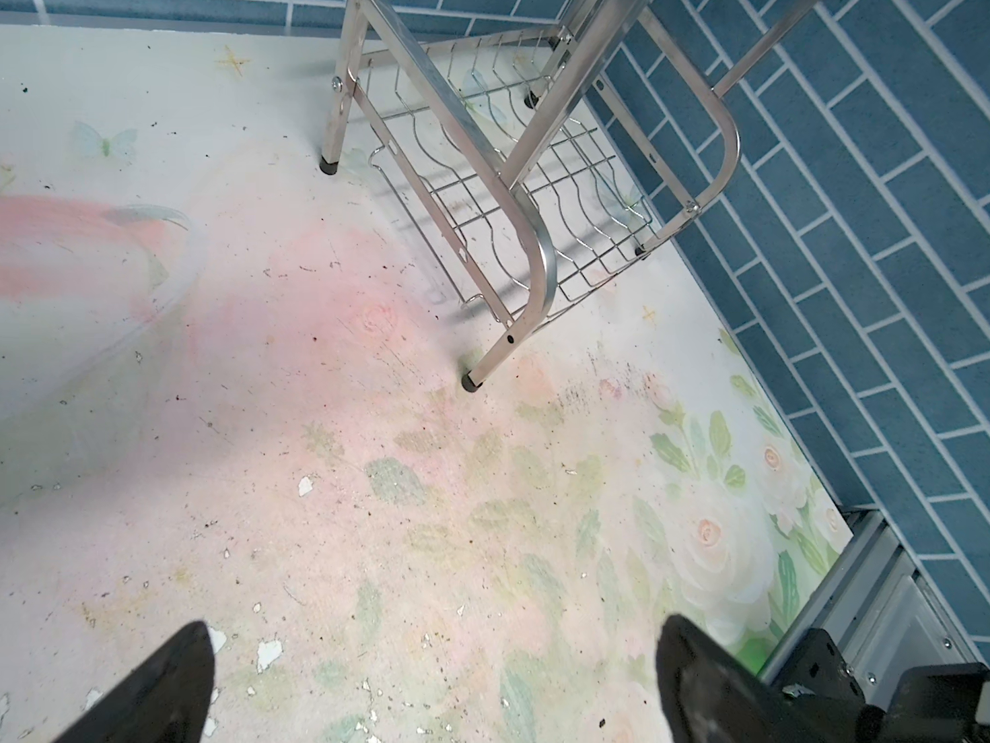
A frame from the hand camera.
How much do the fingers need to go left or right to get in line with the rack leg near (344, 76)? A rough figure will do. left: 0.07m
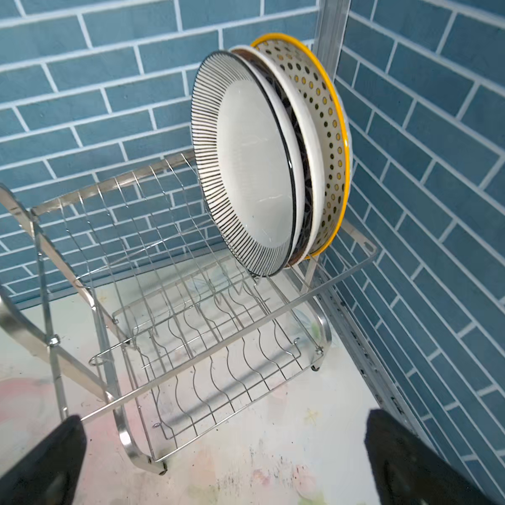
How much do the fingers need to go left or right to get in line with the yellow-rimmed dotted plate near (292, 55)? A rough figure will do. right: 0.06m
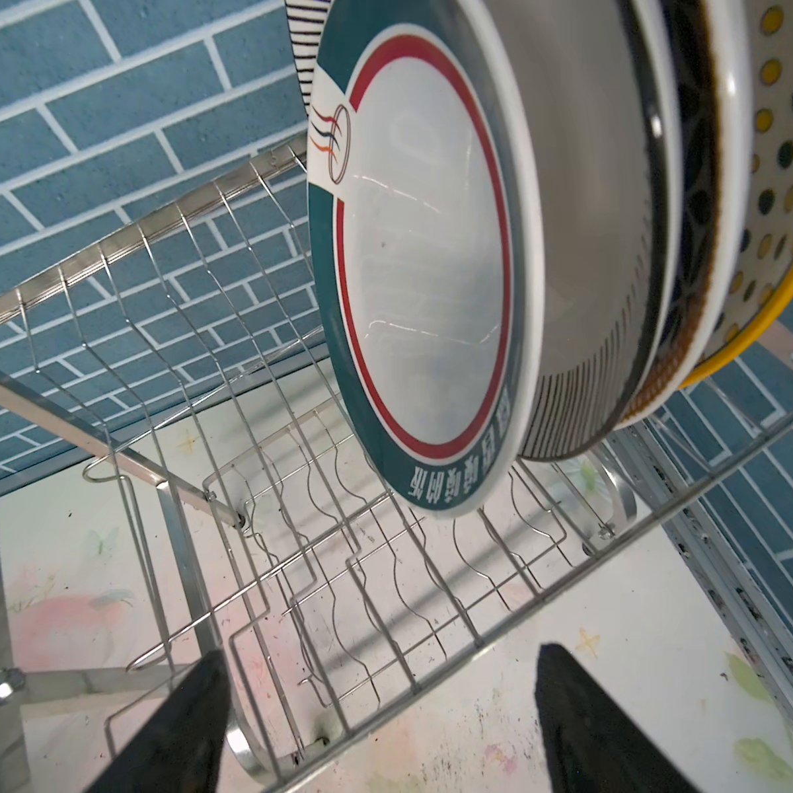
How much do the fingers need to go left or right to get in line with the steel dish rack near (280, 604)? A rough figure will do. left: 0.10m
